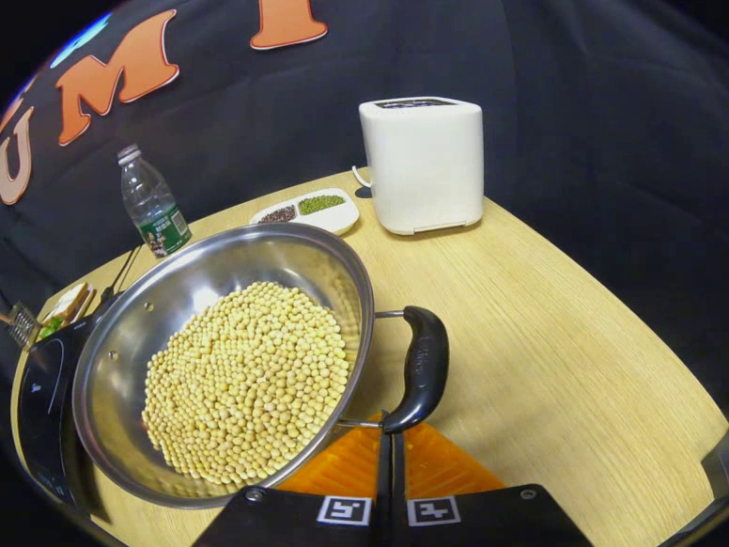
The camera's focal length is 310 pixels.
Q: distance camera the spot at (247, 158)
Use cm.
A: 58.4cm
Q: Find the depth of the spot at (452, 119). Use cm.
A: 24.2cm
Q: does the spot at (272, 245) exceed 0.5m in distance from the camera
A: No
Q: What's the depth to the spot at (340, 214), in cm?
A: 39.4cm
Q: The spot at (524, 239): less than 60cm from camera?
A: Yes
